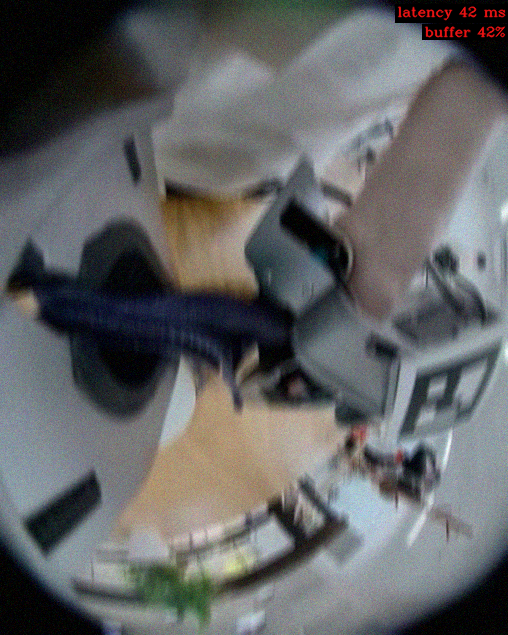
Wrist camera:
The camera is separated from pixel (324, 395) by 3.7 in.
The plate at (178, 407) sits 5.2 in from the camera.
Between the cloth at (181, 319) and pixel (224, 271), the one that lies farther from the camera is pixel (224, 271).
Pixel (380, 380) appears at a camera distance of 2.2 in.
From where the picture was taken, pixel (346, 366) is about 2.5 in away.
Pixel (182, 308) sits 2.4 in from the camera.
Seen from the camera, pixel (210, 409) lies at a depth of 6.2 in.
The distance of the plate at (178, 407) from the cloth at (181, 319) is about 4.8 in.
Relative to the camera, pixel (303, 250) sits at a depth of 3.0 in.
